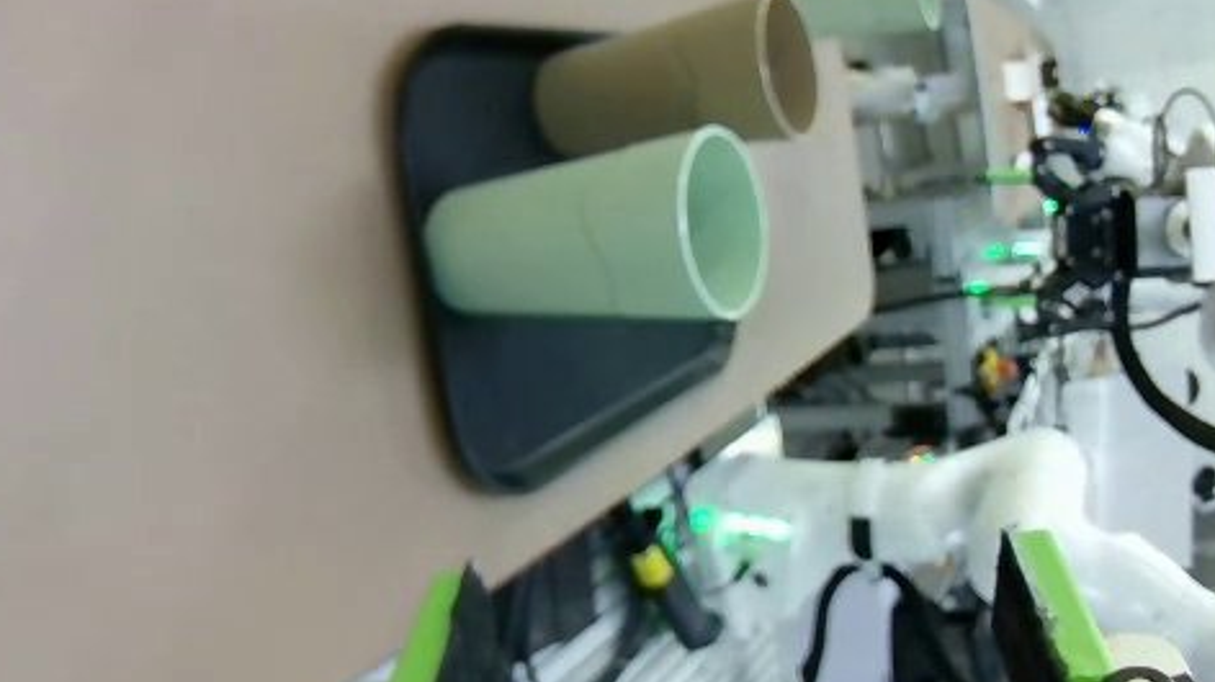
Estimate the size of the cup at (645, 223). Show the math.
Actual size ≈ 17.2 cm
Edges: (426, 223), (765, 223)
Size in pixels = 765 - 426 = 339 px
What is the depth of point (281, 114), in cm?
40.1
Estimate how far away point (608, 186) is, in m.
0.408
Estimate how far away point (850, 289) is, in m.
1.030
